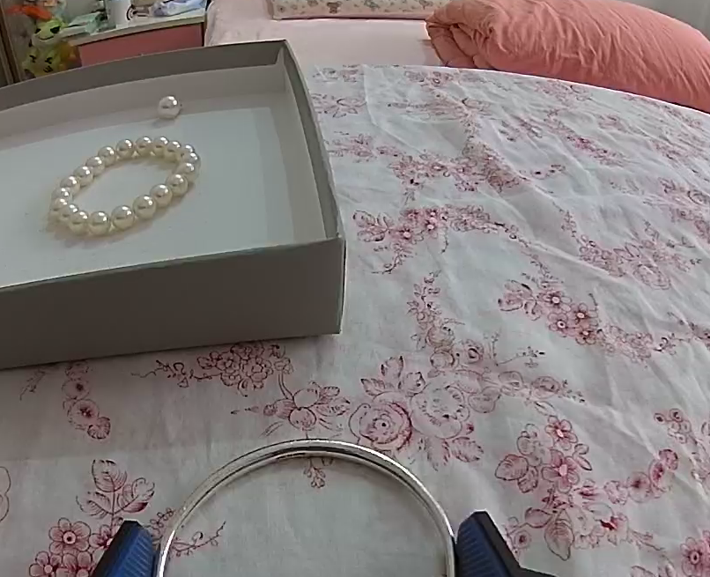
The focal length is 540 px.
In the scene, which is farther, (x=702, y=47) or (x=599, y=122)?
(x=702, y=47)

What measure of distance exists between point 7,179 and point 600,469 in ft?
0.95

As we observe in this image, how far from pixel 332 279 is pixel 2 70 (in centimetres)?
235.6

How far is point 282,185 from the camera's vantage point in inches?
8.82

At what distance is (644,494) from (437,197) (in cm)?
14.3

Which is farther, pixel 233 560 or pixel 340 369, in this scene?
pixel 340 369

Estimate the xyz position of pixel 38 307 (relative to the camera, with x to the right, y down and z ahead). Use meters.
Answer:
(-0.086, 0.002, 0.131)

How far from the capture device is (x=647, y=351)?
16.7 centimetres

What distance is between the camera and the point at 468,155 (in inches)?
10.11

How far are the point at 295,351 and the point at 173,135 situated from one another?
0.16m

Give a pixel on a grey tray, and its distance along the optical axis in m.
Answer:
[42,320], 0.134 m

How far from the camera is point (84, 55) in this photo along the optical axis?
162.1cm

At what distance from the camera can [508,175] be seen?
243 mm

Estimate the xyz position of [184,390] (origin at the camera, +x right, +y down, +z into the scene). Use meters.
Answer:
(-0.048, 0.028, 0.145)

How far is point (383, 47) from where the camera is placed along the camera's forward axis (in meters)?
1.33

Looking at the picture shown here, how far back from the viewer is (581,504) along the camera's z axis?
124mm

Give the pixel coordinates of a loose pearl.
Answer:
(166, 105)

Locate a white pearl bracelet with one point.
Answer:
(123,183)

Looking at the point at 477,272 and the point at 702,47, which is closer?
the point at 477,272

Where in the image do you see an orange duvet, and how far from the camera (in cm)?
(588, 38), 96.0 cm

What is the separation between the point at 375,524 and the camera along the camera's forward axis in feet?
0.39
